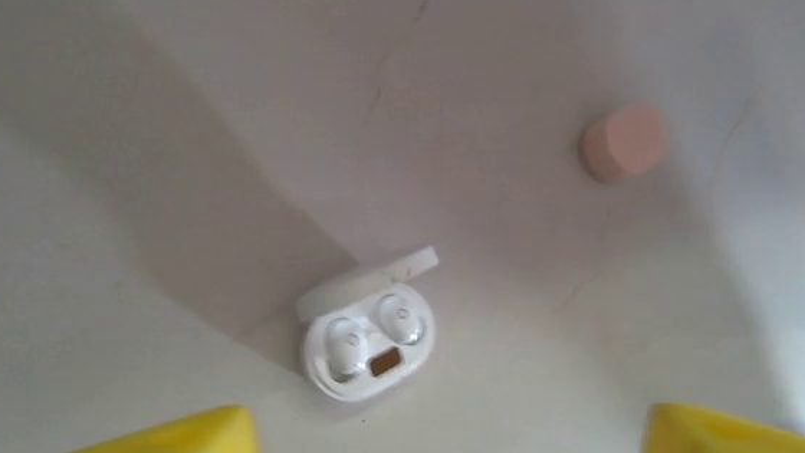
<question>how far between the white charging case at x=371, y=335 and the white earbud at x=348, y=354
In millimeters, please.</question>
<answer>14 mm</answer>
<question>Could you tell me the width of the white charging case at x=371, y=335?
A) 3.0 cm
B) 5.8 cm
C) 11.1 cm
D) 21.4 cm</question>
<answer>B)</answer>
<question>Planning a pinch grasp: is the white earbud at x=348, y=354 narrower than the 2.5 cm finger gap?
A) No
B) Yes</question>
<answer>B)</answer>
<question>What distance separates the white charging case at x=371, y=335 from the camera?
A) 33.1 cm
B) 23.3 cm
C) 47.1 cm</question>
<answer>B)</answer>
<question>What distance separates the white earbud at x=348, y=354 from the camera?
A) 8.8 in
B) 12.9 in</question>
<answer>A)</answer>
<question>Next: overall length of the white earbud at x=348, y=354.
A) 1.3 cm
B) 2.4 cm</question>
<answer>B)</answer>
